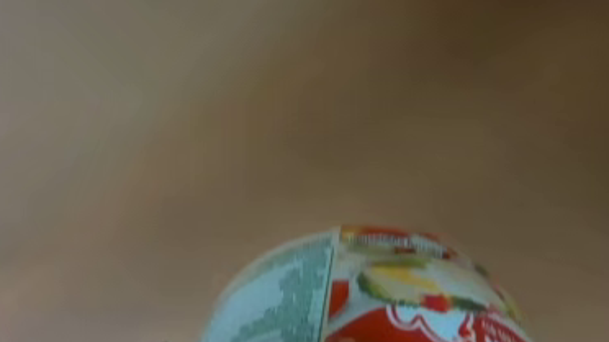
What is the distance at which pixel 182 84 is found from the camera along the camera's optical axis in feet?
1.399

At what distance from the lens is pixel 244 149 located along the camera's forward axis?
408 mm

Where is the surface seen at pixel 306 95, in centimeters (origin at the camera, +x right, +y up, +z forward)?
(0.3, 5.7, 41.1)

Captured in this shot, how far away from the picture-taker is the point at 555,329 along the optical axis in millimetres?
295

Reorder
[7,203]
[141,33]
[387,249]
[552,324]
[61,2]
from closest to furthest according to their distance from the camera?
1. [387,249]
2. [552,324]
3. [61,2]
4. [141,33]
5. [7,203]

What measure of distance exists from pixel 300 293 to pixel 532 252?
0.277 m

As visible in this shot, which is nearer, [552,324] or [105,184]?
[552,324]

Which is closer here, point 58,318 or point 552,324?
point 552,324

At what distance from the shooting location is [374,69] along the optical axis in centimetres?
40.3

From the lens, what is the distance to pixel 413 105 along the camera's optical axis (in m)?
0.381

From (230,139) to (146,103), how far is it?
68mm

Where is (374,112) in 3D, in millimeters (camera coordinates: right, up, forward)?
(52, 43, 389)

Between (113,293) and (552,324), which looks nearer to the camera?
(552,324)

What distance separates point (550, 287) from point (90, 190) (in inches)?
13.57

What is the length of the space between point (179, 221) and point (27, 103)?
4.88 inches

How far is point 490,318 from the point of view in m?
0.078

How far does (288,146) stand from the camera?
0.398 m

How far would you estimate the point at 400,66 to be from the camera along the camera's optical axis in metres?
0.397

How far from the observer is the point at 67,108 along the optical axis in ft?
1.254

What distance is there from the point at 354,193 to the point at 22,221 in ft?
0.843

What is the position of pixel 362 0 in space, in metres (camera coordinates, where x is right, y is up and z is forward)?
(0.048, 0.138, 0.431)

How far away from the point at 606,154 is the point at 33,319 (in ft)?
1.367

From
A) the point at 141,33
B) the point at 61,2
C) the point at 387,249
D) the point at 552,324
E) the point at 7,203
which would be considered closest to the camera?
the point at 387,249
